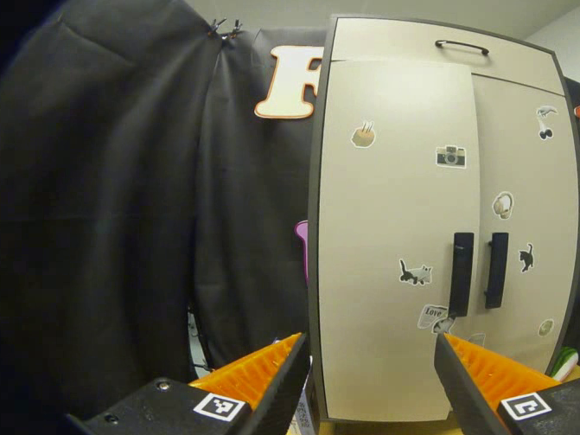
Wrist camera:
nearer to lens (the spot at column 557, row 316 / the spot at column 178, row 142)	The spot at column 557, row 316
beige cabinet in view	Yes
lens-to-can @ column 298, row 207 distance	No can visible
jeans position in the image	Not in this picture
